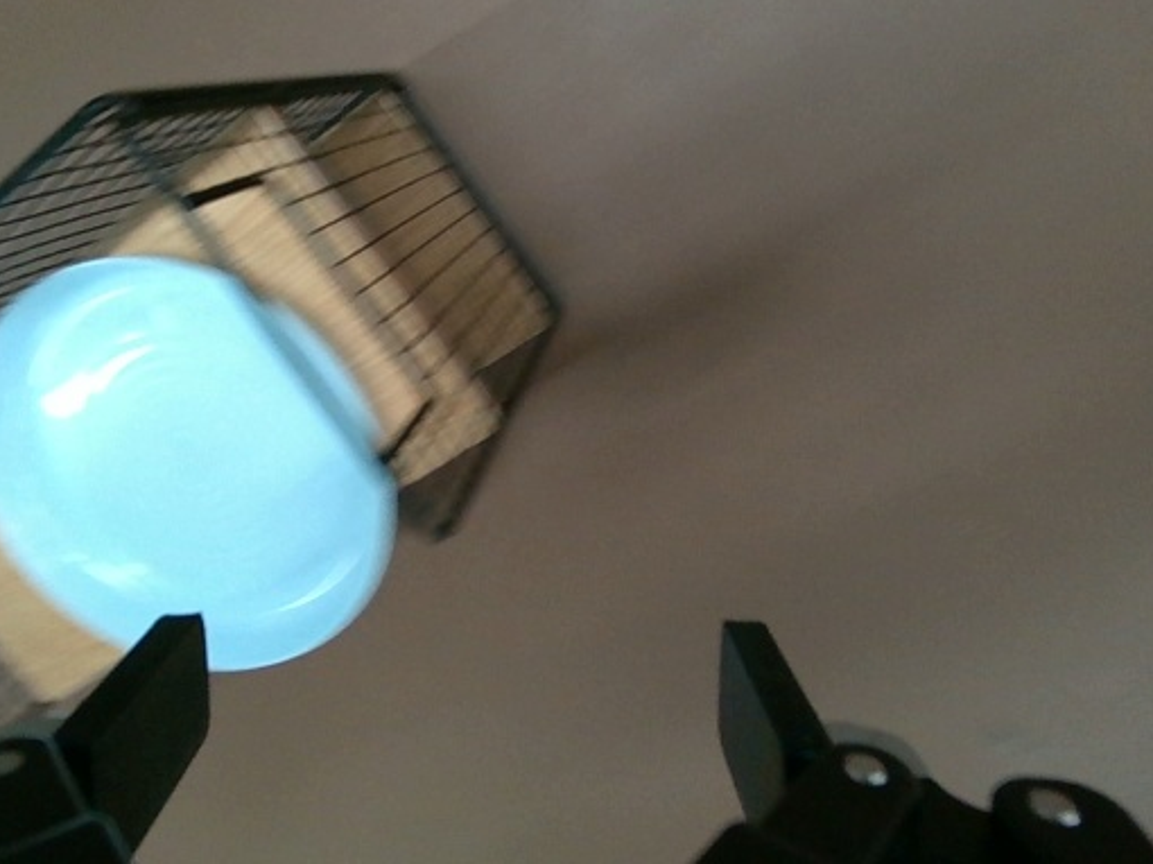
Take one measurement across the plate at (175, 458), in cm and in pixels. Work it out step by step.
Actual size ~ 17.1 cm
Edge pixels: (121, 259), (238, 667)
Apparent size = sqrt((238 - 121)**2 + (667 - 259)**2) = 424 px
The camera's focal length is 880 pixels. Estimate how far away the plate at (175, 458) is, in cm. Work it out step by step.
Distance from the camera = focal length * actual size / apparent size = 880 * 17.1 / 424 = 35.5 cm
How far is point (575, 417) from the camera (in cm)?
51.1
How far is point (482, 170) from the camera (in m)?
0.478
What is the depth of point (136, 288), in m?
0.334
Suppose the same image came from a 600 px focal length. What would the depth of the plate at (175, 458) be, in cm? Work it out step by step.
Distance from the camera = focal length * actual size / apparent size = 600 * 17.1 / 424 = 24.2 cm
